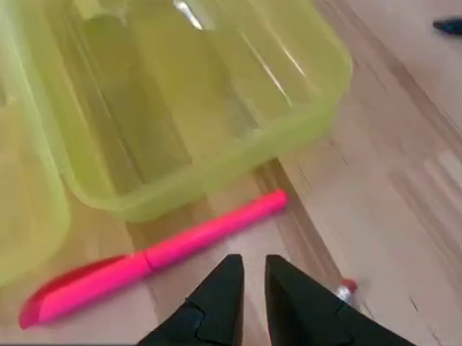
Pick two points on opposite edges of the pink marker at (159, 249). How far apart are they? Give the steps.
True size ≈ 14.0 cm
Endpoints: (19, 315), (284, 192)
Size in pixels = √((284 - 19)² + (315 - 192)²) = 292 px
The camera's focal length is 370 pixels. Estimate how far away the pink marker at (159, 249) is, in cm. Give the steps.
Distance from the camera = focal length · true size / size in pixels = 370 · 14.0 / 292 = 17.7 cm
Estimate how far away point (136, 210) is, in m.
0.167
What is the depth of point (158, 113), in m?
0.221
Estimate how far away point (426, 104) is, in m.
0.216
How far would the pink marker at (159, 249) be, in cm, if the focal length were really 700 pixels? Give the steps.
Distance from the camera = focal length · true size / size in pixels = 700 · 14.0 / 292 = 33.6 cm
